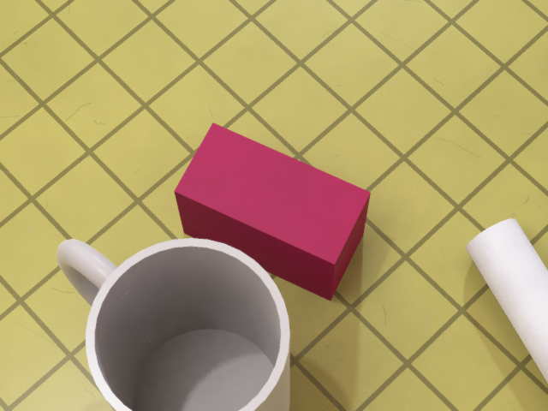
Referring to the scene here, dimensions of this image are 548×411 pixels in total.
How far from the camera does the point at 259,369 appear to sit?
491 millimetres

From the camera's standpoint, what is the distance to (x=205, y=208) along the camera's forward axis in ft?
1.555

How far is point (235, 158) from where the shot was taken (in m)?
0.479

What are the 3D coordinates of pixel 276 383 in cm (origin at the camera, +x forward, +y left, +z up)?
(38.4, -0.1, -5.9)

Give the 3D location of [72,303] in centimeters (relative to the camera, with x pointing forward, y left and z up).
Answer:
(50.7, 8.8, -4.3)

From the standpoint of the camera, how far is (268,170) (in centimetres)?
47.6

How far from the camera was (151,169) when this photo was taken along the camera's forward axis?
53.0 centimetres

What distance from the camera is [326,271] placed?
473 mm

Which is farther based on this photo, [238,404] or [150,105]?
[150,105]

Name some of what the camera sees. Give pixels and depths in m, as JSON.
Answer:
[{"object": "block", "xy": [272, 210], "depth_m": 0.470}]

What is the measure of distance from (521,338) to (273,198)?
12.0 cm

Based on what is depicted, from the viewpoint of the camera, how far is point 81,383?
0.494 meters

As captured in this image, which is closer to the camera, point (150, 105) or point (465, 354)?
point (465, 354)

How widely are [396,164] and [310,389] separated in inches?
4.39

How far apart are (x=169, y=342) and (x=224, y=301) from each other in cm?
5.1

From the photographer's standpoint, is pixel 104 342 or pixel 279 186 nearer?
pixel 104 342

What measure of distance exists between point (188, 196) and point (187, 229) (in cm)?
4.2

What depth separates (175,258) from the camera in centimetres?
41.1
